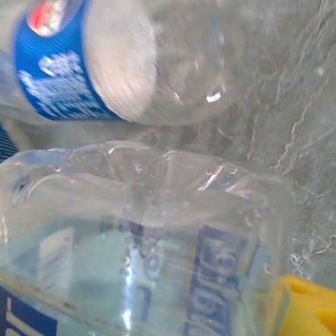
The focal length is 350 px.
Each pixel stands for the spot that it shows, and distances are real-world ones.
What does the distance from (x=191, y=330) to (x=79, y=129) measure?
15.3 centimetres

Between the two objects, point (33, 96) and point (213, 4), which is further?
point (33, 96)

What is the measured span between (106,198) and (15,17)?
12.3 cm

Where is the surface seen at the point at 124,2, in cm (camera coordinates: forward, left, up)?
(11.9, 1.5, 5.8)

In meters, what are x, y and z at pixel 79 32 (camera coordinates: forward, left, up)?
(0.126, 0.033, 0.051)

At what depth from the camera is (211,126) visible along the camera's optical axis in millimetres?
167

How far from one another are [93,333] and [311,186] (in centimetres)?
11.6

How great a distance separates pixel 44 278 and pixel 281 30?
0.141 m

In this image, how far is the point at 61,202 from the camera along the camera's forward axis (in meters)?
0.073

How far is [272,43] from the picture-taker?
15.6 centimetres

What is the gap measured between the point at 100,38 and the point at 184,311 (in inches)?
3.85

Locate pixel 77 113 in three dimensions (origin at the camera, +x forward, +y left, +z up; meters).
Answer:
(0.154, 0.041, 0.025)

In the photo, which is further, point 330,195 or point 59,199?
point 330,195

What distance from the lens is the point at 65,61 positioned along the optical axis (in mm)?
132

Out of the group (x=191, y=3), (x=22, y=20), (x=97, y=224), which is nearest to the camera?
(x=97, y=224)

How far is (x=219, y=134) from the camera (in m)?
0.166

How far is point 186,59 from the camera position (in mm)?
121

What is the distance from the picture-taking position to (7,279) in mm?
68

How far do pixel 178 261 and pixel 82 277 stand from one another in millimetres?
19

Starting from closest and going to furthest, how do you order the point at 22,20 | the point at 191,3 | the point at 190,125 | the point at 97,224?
1. the point at 97,224
2. the point at 191,3
3. the point at 22,20
4. the point at 190,125

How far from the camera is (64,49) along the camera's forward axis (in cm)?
13.1

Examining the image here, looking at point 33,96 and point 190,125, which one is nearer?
point 33,96

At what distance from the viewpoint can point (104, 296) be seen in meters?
0.066
